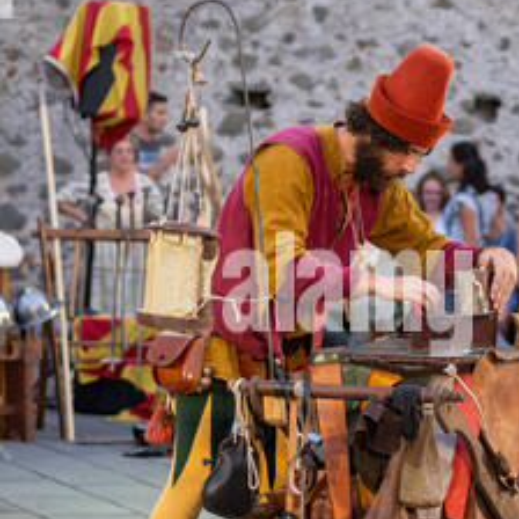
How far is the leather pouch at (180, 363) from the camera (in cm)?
719.0
